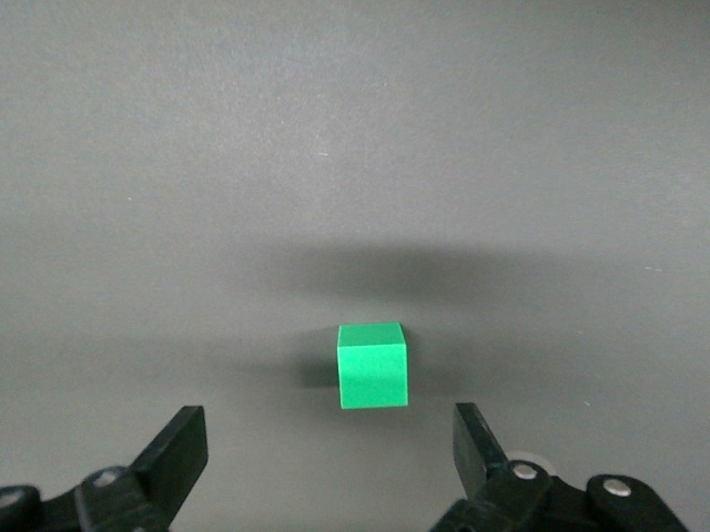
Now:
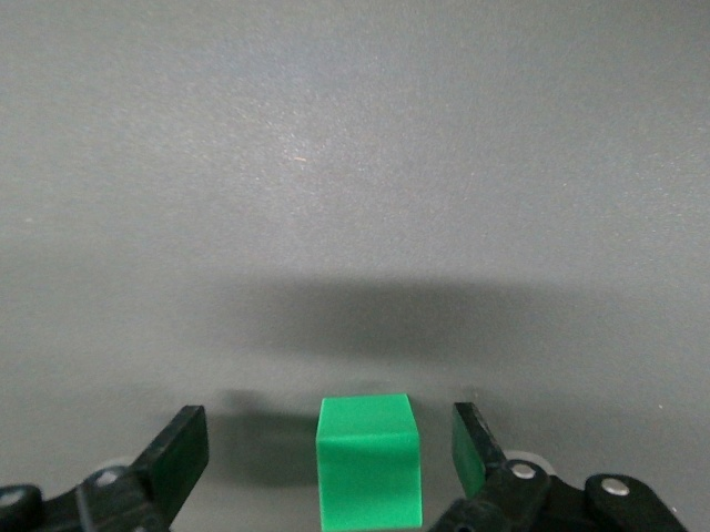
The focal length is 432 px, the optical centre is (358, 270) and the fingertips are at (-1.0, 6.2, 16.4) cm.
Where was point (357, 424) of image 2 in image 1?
[364, 338]
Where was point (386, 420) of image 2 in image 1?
[385, 336]
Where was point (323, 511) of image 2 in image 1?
[342, 393]
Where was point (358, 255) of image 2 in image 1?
[365, 223]
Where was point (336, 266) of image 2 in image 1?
[349, 231]
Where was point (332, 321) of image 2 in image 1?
[345, 272]
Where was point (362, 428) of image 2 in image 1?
[368, 340]
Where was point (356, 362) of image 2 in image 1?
[364, 300]
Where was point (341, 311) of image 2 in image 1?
[352, 265]
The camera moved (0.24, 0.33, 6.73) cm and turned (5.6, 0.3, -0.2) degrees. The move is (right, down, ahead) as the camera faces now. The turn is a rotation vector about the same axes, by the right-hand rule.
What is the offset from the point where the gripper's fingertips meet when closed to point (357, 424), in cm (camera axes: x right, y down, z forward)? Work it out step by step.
In image 1: (364, 338)
Lens distortion: small
Corrected for the turn = (364, 338) rotated by (-5.6, -0.3, 0.2) degrees = (362, 382)
Shift in y = 382 - 424 = -42 px
Pixels from centre = 382 - 270 = 112 px
Depth = (focal length * move down - pixels from centre * move ahead) / shift = (432 * 0.33 - 112 * 6.73) / (-42) = (142.56 - 753.76) / (-42) = -611.2 / (-42) = 14.6 cm
Right of the camera = (x - centre x) * depth / focal length = (357 - 358) * 14.6 / 432 = 0.0 cm
Down from the camera = (y - centre y) * depth / focal length = (424 - 270) * 14.6 / 432 = 5.2 cm
From the fingertips = (right, down, depth) - fingertips = (0.0, 5.2, 14.6) - (-1.0, 6.2, 16.4) = (1.0, -1.0, -1.8) cm
Would the fingertips close on that exact spot? maybe
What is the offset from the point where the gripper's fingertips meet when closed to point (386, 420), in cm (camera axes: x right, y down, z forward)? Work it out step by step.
In image 1: (385, 336)
Lens distortion: small
Corrected for the turn = (385, 336) rotated by (-5.6, -0.3, 0.2) degrees = (383, 380)
Shift in y = 380 - 420 = -40 px
Pixels from centre = 380 - 270 = 110 px
Depth = (focal length * move down - pixels from centre * move ahead) / shift = (432 * 0.33 - 110 * 6.73) / (-40) = (142.56 - 740.3) / (-40) = -597.74 / (-40) = 14.9 cm
Right of the camera = (x - centre x) * depth / focal length = (386 - 358) * 14.9 / 432 = 1.0 cm
Down from the camera = (y - centre y) * depth / focal length = (420 - 270) * 14.9 / 432 = 5.2 cm
From the fingertips = (right, down, depth) - fingertips = (1.0, 5.2, 14.9) - (-1.0, 6.2, 16.4) = (2.0, -1.0, -1.5) cm
Would the fingertips close on that exact spot? maybe
